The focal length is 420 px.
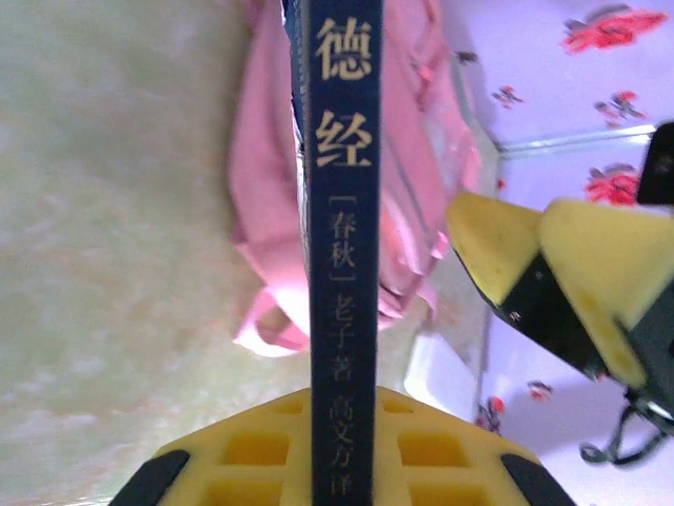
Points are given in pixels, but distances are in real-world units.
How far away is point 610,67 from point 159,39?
26.25 inches

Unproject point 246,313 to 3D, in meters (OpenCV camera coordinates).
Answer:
(-0.073, 0.049, 0.336)

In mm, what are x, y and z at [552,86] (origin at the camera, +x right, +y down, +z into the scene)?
(366, -281, 697)

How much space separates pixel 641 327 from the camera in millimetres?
115

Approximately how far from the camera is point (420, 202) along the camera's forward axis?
429 millimetres

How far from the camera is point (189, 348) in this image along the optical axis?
0.294 m

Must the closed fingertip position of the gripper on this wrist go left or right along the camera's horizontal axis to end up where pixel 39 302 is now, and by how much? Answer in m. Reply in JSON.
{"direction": "left", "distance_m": 0.162}

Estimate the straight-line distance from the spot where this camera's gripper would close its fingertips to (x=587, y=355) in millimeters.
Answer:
143

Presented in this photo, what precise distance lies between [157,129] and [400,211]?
204mm

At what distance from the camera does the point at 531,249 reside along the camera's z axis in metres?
0.218

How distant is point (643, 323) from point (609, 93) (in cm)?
74.6

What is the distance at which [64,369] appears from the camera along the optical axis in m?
0.231

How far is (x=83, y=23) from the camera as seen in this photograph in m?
0.238

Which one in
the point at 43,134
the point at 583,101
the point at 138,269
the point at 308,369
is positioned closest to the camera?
the point at 43,134

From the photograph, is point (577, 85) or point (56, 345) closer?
point (56, 345)

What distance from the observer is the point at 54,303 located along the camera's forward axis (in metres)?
0.227

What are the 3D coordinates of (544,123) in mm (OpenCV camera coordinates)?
(409, -253, 808)

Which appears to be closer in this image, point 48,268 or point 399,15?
point 48,268

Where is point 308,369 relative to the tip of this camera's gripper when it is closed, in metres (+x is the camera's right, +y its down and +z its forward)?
(-0.029, 0.081, 0.299)

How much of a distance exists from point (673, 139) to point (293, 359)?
31.0 cm

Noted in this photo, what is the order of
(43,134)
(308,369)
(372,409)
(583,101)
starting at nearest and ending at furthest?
(372,409) < (43,134) < (308,369) < (583,101)

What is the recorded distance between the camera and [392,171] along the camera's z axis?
1.185 ft

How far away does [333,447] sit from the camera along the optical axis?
0.053m

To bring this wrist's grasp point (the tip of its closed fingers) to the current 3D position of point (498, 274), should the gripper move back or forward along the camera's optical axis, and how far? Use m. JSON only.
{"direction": "forward", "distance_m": 0.125}

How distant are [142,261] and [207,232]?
0.054 metres

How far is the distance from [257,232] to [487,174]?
644 mm

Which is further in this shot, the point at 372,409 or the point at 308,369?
the point at 308,369
